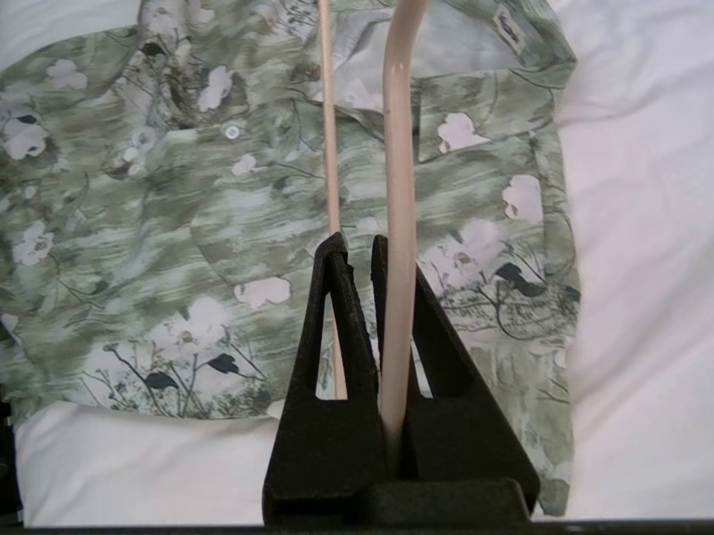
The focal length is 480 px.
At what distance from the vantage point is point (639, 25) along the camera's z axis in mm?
399

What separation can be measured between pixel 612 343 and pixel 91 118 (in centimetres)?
47.1

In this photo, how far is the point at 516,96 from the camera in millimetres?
374

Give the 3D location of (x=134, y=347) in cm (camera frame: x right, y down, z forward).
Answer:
(-16.6, 5.9, 34.3)

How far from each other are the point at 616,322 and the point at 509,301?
6.7cm

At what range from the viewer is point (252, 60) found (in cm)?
45.2

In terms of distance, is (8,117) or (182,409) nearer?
(182,409)

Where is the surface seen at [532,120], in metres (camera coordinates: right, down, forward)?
(0.136, -0.115, 0.380)

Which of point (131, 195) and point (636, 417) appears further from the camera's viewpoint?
point (131, 195)

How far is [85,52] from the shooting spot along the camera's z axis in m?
0.494

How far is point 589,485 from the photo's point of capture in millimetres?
282

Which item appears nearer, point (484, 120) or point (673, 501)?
point (673, 501)

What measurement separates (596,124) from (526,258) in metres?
0.129

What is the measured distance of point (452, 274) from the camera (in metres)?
0.348

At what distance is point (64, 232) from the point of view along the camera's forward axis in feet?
1.343

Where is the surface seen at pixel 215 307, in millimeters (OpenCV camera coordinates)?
(-109, 30, 358)

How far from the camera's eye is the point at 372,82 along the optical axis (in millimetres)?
439

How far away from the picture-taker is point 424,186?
37.8 centimetres

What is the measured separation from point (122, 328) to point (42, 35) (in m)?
0.405

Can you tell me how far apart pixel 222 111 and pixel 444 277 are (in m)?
0.256

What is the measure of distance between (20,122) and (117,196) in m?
0.144
